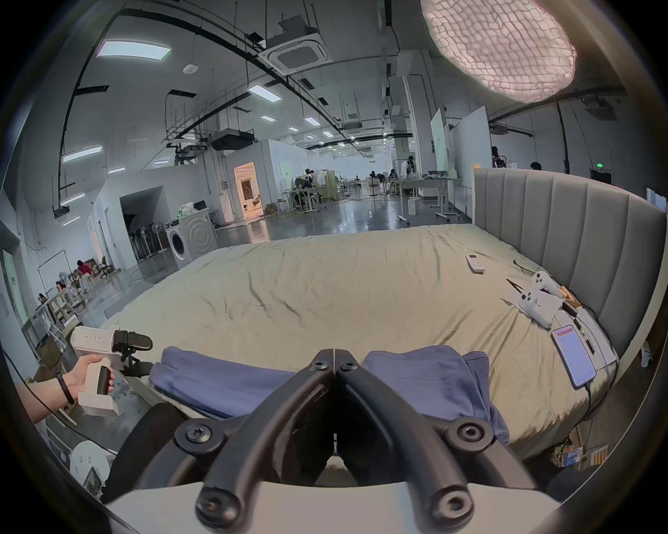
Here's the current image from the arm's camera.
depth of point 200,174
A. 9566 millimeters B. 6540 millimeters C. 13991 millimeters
B
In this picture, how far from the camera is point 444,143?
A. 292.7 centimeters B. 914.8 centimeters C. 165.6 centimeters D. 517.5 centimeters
A
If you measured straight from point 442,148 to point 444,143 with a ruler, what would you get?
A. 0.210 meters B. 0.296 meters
A
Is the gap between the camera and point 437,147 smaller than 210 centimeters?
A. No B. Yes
A
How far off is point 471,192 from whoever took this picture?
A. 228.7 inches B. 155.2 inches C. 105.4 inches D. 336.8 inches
C
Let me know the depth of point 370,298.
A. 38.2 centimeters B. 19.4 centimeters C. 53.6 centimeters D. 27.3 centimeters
C
